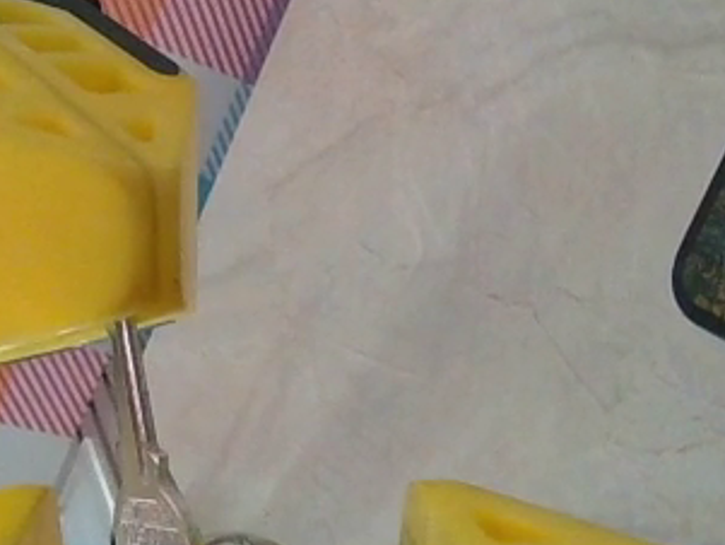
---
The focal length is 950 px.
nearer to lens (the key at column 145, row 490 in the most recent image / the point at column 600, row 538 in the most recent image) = The point at column 600, row 538 in the most recent image
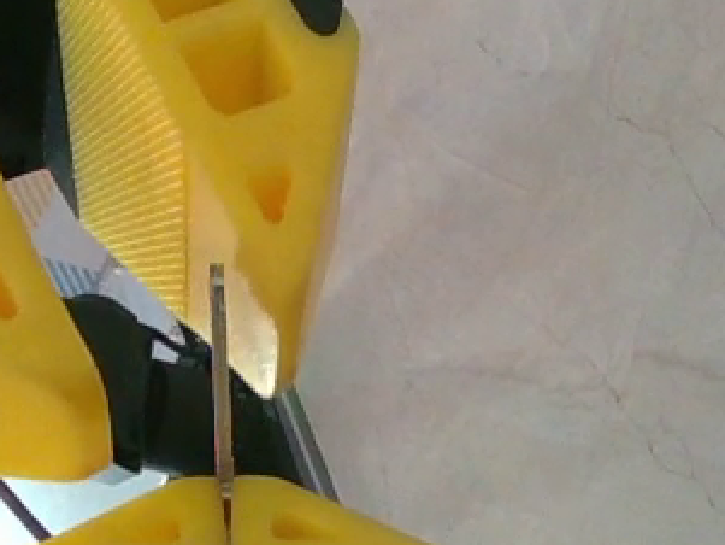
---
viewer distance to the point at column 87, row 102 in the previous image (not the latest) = 0.103 meters
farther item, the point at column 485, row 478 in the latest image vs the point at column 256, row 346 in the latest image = The point at column 485, row 478 in the latest image
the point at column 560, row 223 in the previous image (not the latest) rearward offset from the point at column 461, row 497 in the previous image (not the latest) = 0.325 meters
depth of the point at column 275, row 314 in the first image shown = 0.591 meters
